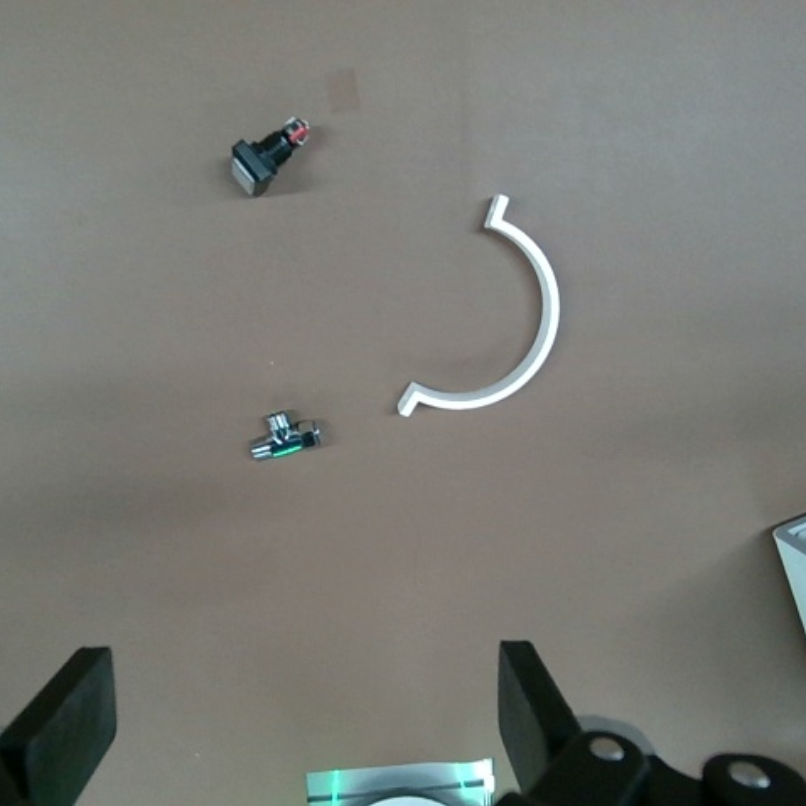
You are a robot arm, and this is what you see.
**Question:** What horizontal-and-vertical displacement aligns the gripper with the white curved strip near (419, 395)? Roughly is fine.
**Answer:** right by 7 centimetres, then up by 4 centimetres

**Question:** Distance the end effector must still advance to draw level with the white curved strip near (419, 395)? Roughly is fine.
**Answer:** 39 centimetres

